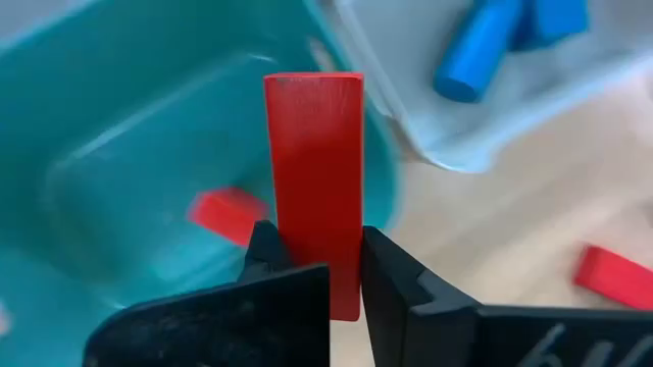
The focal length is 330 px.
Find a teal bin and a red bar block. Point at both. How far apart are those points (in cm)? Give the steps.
Teal bin: at (135, 132), depth: about 20.6 cm
Red bar block: at (610, 275), depth: about 21.5 cm
Offset in the image plane: about 32.1 cm
Depth offset = 21.5 - 20.6 = 0.9 cm
Distance = sqrt(offset in the image plane^2 + depth offset^2) = sqrt(32.1^2 + 0.9^2) = 32.1 cm
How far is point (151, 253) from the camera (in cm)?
20.9
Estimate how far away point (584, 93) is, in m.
0.218
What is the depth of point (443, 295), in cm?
6.7
